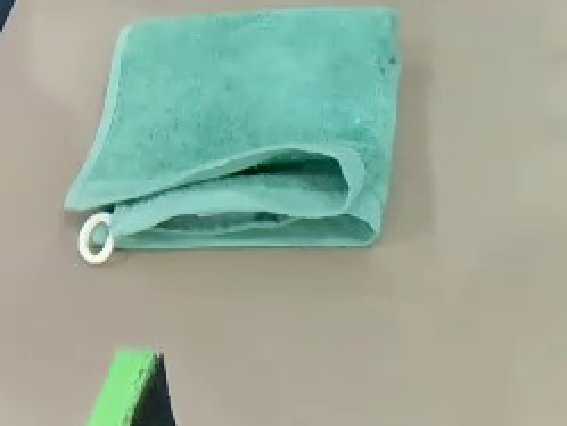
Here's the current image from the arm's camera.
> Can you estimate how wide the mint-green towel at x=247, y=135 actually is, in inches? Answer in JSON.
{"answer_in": 7.6}
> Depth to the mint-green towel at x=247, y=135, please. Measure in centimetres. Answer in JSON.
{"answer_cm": 51.1}
